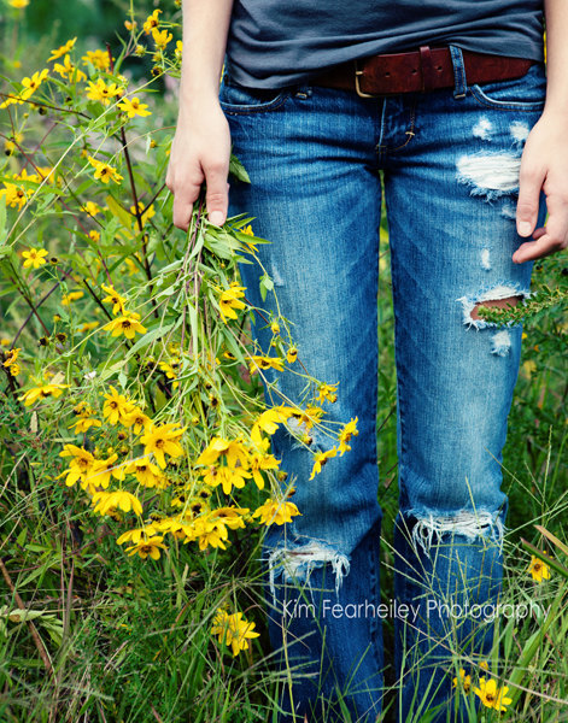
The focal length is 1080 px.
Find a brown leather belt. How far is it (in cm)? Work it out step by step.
Pixel: (419, 72)
Opposite edges: (312, 80), (532, 63)
Span in pixels = sqrt((532 - 312)^2 + (80 - 63)^2) = 221 px
Physical span ≈ 24.3 cm
Depth = focal length * physical span / span in pixels = 1080 * 24.3 / 221 = 118.8 cm
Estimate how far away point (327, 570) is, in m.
1.33
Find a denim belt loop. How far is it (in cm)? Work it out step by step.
Pixel: (458, 72)
Opposite edges: (456, 46), (461, 98)
Span in pixels = sqrt((461 - 456)^2 + (98 - 46)^2) = 52 px
Physical span ≈ 5.7 cm
Depth = focal length * physical span / span in pixels = 1080 * 5.7 / 52 = 118.4 cm
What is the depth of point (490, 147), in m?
1.21
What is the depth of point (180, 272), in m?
1.17
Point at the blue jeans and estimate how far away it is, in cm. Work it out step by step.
Pixel: (432, 370)
Opposite edges: (374, 717), (393, 95)
Span in pixels = sqrt((393 - 374)^2 + (717 - 95)^2) = 622 px
Physical span ≈ 73.4 cm
Depth = focal length * physical span / span in pixels = 1080 * 73.4 / 622 = 127.4 cm
